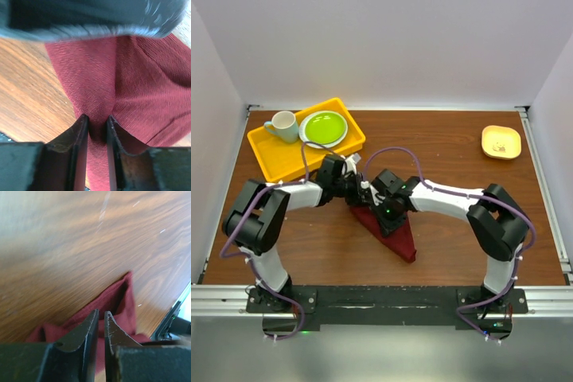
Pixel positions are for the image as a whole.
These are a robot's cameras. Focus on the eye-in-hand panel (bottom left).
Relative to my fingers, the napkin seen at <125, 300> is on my right.
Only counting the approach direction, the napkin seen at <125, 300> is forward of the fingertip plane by 5.8 cm.
